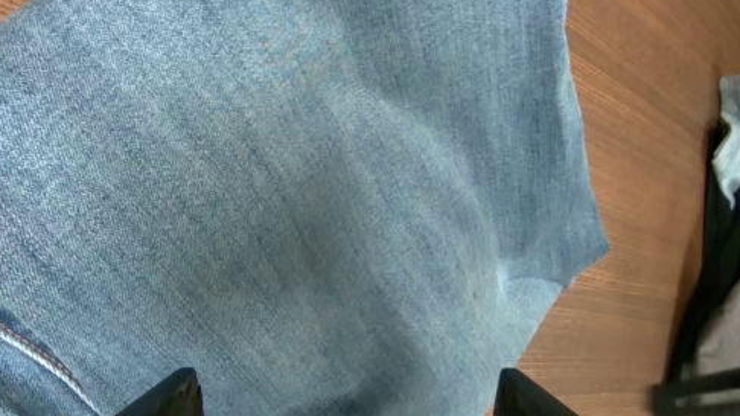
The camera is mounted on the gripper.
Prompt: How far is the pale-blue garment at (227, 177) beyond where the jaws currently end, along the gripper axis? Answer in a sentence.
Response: Looking down the gripper's axis, the fingertips are behind the pale-blue garment at (227, 177) by 10.7 cm.

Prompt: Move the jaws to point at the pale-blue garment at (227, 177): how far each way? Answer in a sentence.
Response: You point straight at the pale-blue garment at (227, 177) after moving 4.8 cm to the left and 0.2 cm up.

